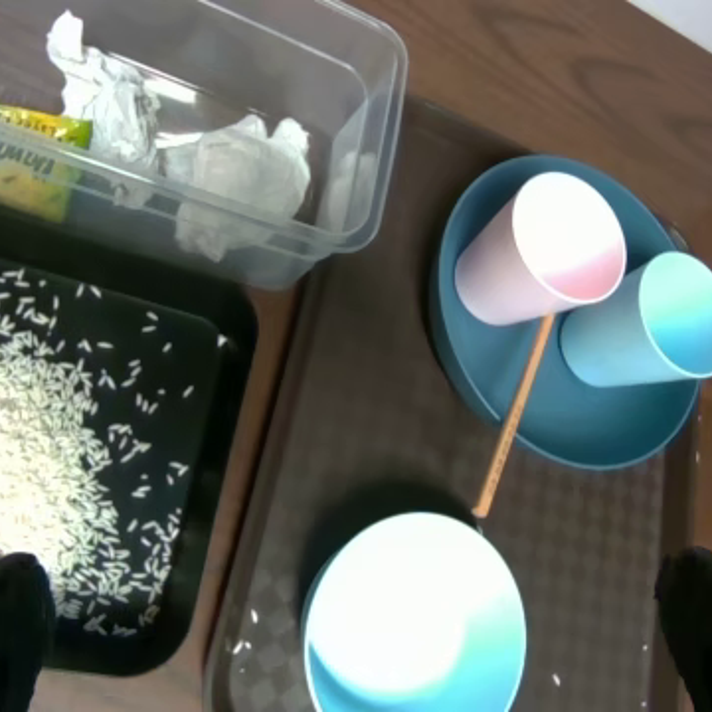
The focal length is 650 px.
**If I rotate the picture 90 degrees clockwise, is the gripper above or below the pink cup?
(A) below
(B) above**
(B) above

**Which image half, left or right, should the arm drop a lid in so it is on the other side from the pink cup?
(A) right
(B) left**
(B) left

